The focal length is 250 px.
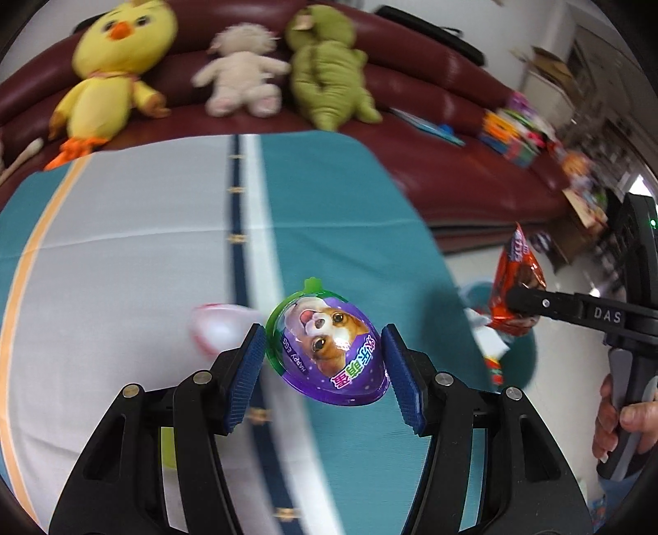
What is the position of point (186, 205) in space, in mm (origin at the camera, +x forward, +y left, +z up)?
(281, 170, 80)

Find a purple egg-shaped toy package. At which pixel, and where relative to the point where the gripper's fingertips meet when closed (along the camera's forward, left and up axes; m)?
(329,350), offset (-0.031, -0.003, 0.001)

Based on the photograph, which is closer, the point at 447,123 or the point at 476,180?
the point at 476,180

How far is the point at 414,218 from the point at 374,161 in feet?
0.482

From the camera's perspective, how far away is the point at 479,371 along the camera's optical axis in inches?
8.87

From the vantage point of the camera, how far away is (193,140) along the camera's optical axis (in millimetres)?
370

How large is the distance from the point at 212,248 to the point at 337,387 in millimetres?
211

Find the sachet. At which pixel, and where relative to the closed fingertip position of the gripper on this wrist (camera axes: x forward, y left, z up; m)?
(515, 288), offset (0.022, -0.151, 0.019)

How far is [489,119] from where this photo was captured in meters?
0.995

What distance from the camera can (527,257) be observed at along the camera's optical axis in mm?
154

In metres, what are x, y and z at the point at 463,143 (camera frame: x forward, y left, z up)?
(0.874, -0.617, 0.539)

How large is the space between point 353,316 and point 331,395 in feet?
0.118

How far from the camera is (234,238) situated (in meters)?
0.266

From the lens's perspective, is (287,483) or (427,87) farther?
(427,87)

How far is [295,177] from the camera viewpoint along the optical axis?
352mm

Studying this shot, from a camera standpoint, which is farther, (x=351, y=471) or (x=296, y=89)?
(x=296, y=89)

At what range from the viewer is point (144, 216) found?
257mm

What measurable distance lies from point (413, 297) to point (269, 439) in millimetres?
204

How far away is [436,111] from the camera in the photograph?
96.3 cm
